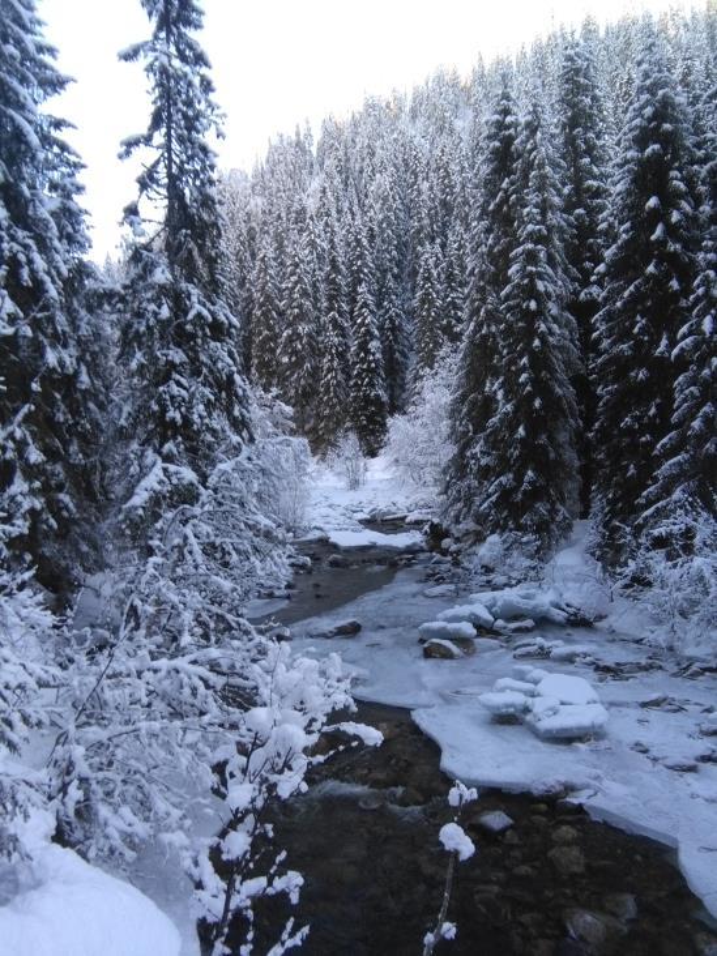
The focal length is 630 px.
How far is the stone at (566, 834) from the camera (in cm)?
737.5
